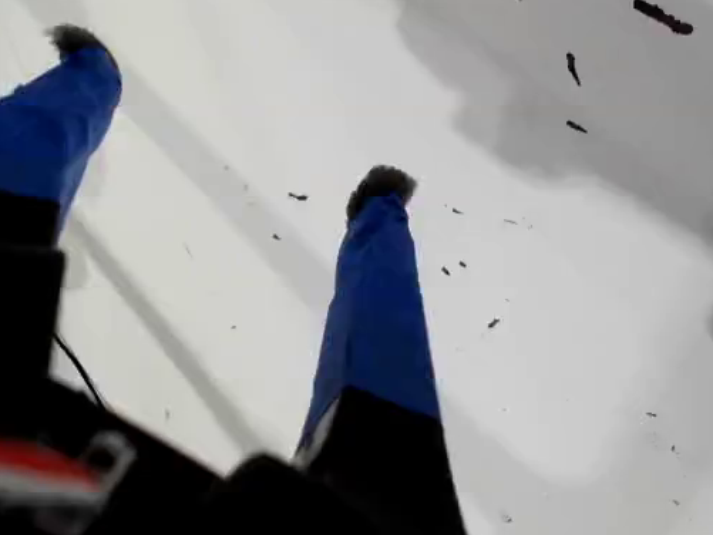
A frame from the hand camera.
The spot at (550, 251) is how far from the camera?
21.4 centimetres
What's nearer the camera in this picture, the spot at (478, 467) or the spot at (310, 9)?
The spot at (310, 9)
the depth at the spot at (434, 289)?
25.1 centimetres
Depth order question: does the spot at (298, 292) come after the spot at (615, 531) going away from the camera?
Yes
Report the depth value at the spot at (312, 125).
25.0 centimetres
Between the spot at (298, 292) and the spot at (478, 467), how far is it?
10.3 centimetres
